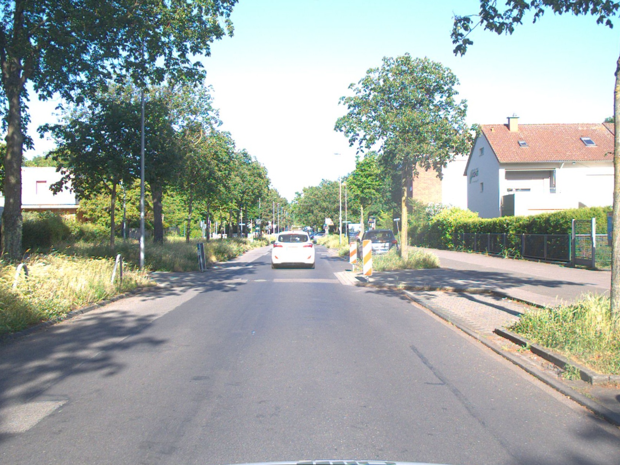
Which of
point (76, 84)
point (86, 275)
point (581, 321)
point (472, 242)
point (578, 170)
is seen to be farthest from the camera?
point (578, 170)

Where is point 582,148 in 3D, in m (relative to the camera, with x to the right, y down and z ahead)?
(19.95, -5.87, 45.66)

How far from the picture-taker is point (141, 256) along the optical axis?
79.8 ft

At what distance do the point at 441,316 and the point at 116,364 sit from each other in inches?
255

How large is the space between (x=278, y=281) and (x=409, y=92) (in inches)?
424

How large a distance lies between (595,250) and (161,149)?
16966 mm

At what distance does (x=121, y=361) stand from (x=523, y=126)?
153 ft

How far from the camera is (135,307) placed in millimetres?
12964

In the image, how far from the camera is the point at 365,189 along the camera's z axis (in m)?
40.9

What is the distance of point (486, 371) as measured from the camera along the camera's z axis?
703cm

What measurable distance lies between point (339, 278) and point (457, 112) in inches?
311

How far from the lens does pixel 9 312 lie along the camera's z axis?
30.5 ft

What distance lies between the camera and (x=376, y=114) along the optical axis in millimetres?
24808

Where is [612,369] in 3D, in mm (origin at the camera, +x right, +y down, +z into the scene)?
(3216, 1393, 6653)

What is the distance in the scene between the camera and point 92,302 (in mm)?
13398

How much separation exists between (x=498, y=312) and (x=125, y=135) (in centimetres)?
1849

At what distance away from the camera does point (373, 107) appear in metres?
23.7

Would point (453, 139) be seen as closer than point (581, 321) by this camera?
No

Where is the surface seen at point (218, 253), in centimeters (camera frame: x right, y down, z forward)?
(-500, 110, 3416)

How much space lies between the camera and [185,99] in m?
30.5

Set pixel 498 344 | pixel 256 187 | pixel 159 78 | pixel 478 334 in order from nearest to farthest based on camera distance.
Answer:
pixel 498 344 < pixel 478 334 < pixel 159 78 < pixel 256 187

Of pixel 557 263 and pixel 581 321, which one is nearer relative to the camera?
pixel 581 321

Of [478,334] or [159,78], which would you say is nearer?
[478,334]
